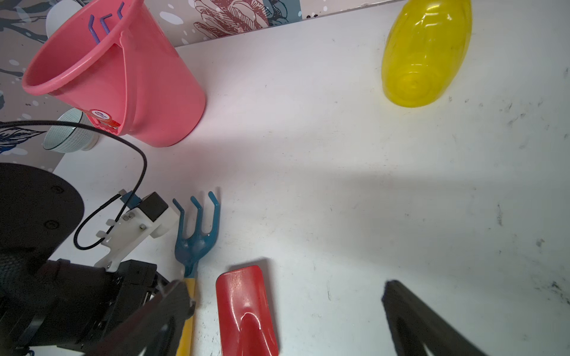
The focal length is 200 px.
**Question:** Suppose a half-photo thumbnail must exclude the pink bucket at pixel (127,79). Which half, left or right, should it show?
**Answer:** Right

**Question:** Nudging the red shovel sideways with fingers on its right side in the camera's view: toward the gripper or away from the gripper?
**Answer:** Away from the gripper

